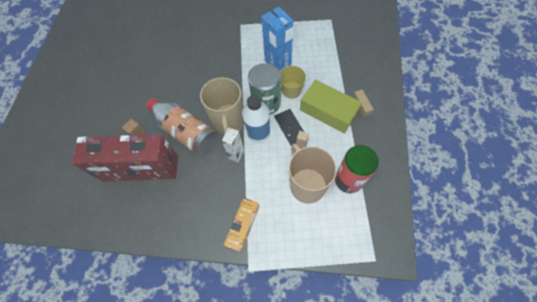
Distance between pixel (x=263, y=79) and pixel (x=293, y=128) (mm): 139 mm
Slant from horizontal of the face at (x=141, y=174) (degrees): 90°
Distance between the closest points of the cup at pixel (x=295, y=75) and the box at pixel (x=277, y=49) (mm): 32 mm
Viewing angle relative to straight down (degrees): 25°
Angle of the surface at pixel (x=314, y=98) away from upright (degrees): 90°
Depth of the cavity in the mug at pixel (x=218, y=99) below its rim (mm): 101 mm
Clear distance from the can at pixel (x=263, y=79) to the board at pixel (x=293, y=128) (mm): 8 mm
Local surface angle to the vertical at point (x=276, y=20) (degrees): 90°
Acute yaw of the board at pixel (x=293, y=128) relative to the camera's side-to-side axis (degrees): 64°
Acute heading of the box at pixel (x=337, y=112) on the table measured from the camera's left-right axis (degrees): 33°
